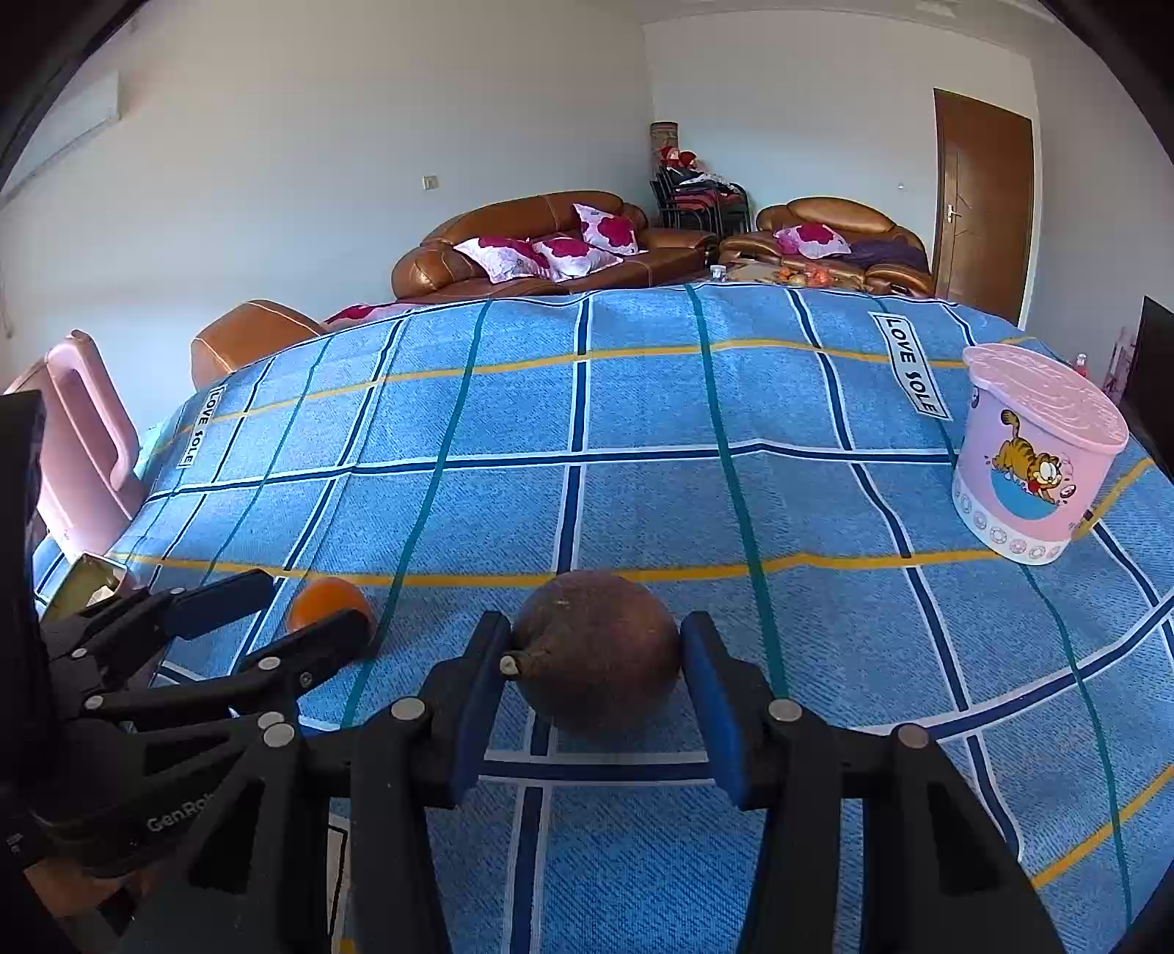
Q1. To grasp the brownish-purple round fruit, what opening width is needed (millimetres)? Answer in a sentence.
A1. I'd estimate 43mm.

Q2. Where along the depth axis is the brownish-purple round fruit, counting from the camera (millimetres)? Tell me briefly.
A2. Looks like 102mm.

